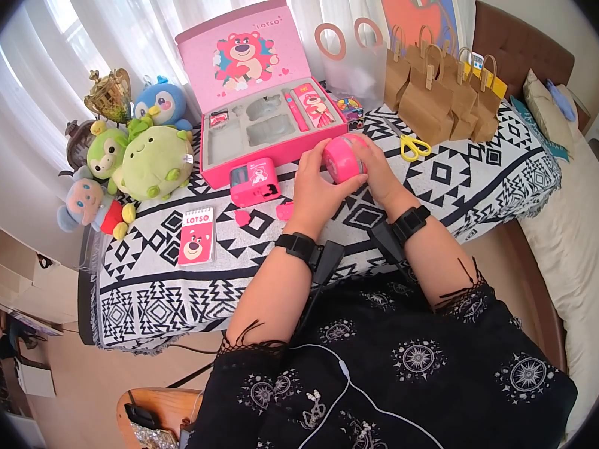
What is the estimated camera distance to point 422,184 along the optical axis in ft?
1.36

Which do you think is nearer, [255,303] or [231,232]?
[255,303]

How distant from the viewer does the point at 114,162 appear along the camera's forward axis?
0.43 m

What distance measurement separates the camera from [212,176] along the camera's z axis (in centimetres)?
45.4

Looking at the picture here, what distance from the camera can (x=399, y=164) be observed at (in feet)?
1.45

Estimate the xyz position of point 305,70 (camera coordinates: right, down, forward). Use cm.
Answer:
(1.6, -41.9, 52.6)

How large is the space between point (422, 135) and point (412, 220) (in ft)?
0.88

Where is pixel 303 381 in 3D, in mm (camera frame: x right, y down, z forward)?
(5, 191, 233)

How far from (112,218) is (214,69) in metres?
0.48

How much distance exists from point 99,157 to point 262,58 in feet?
1.65

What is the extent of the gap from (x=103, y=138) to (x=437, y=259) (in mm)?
766

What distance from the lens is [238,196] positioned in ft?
1.38

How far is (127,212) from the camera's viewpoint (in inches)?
19.39

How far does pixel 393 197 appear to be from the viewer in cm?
34.1

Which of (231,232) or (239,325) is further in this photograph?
(231,232)

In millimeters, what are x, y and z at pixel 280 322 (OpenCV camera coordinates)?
(-28, 142, 310)

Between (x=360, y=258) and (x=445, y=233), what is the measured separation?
0.15 metres

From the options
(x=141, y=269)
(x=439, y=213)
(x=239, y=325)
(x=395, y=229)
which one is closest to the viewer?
(x=239, y=325)

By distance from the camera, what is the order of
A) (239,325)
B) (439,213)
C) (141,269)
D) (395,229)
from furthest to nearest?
(141,269) > (439,213) > (395,229) > (239,325)

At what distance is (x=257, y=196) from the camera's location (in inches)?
17.33

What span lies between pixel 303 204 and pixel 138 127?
17.78 inches

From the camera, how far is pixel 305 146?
1.428 feet
